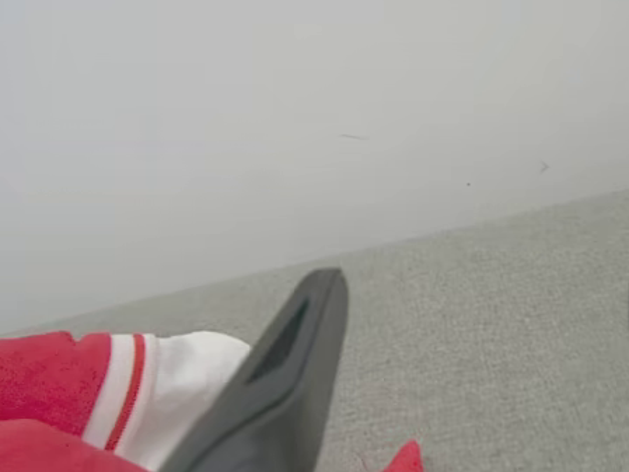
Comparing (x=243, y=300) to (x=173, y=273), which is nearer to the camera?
(x=243, y=300)

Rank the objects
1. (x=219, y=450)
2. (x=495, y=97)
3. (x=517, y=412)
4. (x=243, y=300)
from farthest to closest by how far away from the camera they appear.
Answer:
(x=495, y=97) > (x=243, y=300) > (x=517, y=412) > (x=219, y=450)

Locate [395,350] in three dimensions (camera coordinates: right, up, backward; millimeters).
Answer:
(36, -51, -311)

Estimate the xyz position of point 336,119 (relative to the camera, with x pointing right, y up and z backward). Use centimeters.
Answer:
(1.6, 8.6, -51.4)

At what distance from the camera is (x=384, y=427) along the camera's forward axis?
10.74 inches

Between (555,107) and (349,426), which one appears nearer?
(349,426)

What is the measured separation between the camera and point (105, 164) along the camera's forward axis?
1.768 feet

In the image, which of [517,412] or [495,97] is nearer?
[517,412]

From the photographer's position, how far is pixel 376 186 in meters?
0.536

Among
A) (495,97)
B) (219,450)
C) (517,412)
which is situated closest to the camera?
(219,450)

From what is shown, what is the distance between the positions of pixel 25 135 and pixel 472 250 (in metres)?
0.337

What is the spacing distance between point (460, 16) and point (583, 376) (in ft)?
0.994

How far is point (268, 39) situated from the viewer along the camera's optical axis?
49.1cm

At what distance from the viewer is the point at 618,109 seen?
0.500 m

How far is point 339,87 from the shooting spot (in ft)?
1.653

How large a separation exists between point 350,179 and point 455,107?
0.098 m

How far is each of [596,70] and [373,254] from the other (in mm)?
241

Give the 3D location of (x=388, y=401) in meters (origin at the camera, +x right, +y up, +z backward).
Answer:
(0.030, -0.066, -0.284)

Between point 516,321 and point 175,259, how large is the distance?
0.332m

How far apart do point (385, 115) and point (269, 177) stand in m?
0.099

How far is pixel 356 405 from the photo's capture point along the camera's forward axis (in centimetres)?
28.8

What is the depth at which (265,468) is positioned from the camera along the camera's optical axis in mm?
84

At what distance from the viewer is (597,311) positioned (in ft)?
0.946
